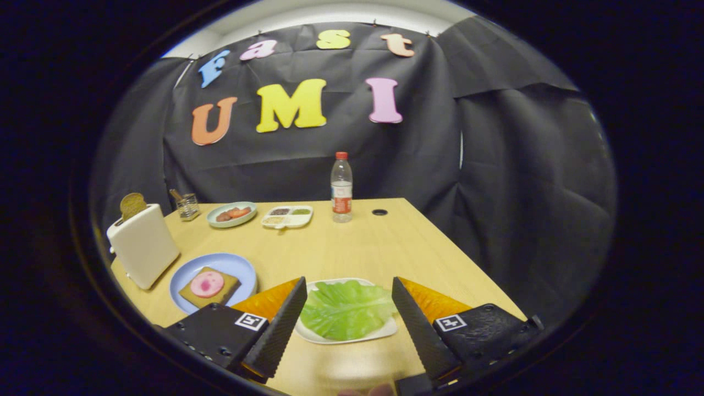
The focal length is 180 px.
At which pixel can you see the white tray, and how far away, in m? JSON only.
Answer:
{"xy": [379, 331], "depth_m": 0.167}

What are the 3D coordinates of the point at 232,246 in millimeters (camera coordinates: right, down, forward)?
(-328, 136, 364)

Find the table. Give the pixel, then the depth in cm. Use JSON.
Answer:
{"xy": [357, 242], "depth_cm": 40.6}

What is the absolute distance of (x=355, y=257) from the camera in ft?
1.152

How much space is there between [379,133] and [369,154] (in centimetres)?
13.1

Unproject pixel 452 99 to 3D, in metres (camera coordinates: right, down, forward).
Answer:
(0.552, -0.678, 0.745)

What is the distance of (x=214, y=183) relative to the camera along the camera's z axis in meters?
0.726

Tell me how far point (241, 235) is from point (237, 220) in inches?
3.59

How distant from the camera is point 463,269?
0.925 feet

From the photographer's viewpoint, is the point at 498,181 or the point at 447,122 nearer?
the point at 498,181

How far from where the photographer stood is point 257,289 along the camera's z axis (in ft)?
0.794

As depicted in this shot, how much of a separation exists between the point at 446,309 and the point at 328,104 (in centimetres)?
92.1

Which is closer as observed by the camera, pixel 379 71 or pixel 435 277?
pixel 435 277

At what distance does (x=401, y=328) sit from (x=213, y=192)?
41.72 inches

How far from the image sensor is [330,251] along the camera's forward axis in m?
0.371

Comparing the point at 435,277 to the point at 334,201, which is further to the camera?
the point at 334,201

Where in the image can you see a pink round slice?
(207, 284)

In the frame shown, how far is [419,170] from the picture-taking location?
2.932 feet

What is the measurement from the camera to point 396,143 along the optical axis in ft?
2.763

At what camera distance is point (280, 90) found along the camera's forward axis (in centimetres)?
66.3

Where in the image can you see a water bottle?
(341, 186)

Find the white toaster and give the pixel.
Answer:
(144, 245)
